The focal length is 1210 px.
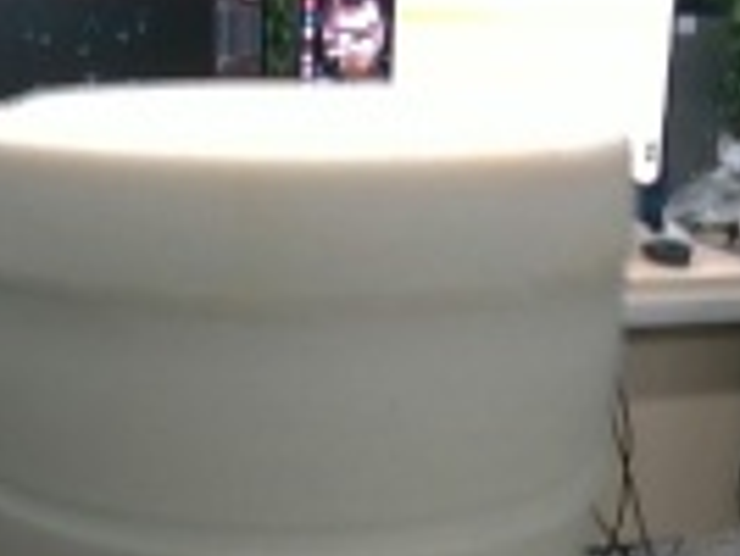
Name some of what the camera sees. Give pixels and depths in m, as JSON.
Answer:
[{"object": "jar", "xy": [275, 469], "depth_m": 0.081}]

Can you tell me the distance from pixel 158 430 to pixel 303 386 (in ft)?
0.034

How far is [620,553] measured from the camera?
165.9 centimetres

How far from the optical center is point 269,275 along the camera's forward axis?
78 millimetres

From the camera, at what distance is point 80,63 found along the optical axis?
162.1 cm

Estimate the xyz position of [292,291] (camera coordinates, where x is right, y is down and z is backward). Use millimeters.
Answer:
(-5, 1, -79)

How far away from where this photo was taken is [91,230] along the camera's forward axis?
3.13 inches

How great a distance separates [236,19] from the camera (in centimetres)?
167.3

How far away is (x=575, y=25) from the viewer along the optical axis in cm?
172.6

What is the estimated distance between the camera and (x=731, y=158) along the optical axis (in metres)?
1.852

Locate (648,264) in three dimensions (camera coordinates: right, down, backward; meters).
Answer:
(0.360, -0.018, -1.680)

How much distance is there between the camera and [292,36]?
1695 mm
